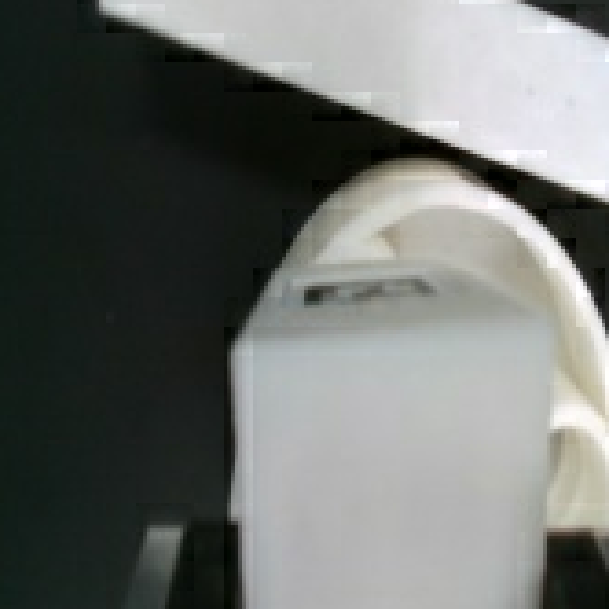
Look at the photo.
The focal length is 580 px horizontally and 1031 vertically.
- At what distance from the camera does the surface at (394, 460) appear?
- I'd estimate 7.3 cm.
- Where along the depth axis is the surface at (570, 97), counting from the camera?
- About 12.6 cm.
- What depth does the camera see the surface at (544, 225) at?
- I'd say 16.1 cm.
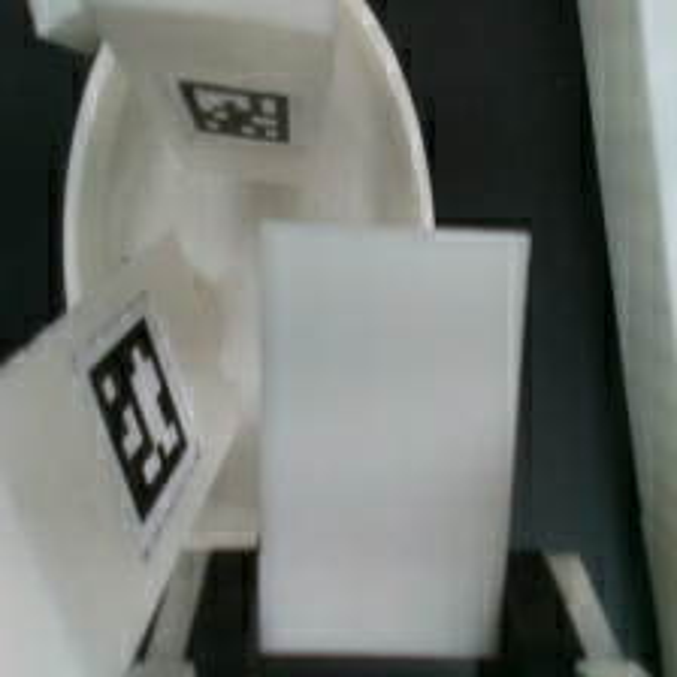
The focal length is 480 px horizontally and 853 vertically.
- At what distance from the camera does the surface at (167, 31) appear?
- I'd estimate 7.1 cm.
- Where along the depth axis is the surface at (355, 578), counting from the camera?
- About 7.5 cm.
- What depth does the camera see the surface at (164, 476) at?
- I'd say 10.6 cm.
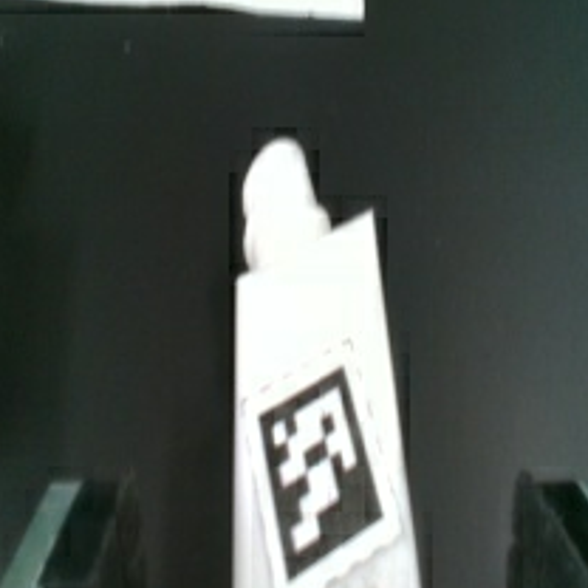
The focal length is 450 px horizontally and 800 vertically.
- At what distance from the camera does the surface at (241, 196) appear?
- I'd estimate 15.8 cm.
- Where along the depth axis is the surface at (301, 349), counting from the camera?
- About 10.0 cm.
- What depth does the camera see the surface at (326, 476) at?
- I'd say 9.1 cm.
